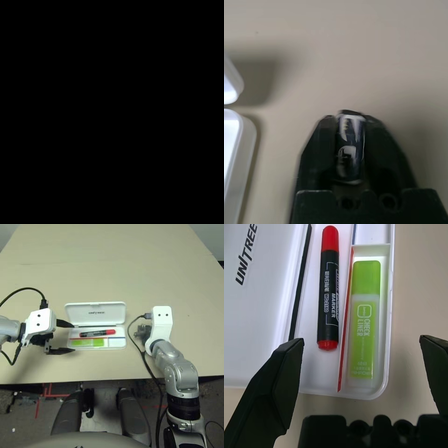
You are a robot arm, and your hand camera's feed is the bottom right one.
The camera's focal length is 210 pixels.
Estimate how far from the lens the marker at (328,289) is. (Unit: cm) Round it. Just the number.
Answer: 18
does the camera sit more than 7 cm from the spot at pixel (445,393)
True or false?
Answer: True.
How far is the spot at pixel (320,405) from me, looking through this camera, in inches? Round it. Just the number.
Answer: 7
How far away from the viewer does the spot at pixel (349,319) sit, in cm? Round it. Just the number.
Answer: 17
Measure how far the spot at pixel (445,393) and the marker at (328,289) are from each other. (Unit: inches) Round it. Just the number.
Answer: 5
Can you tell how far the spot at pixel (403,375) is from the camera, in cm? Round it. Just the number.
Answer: 16
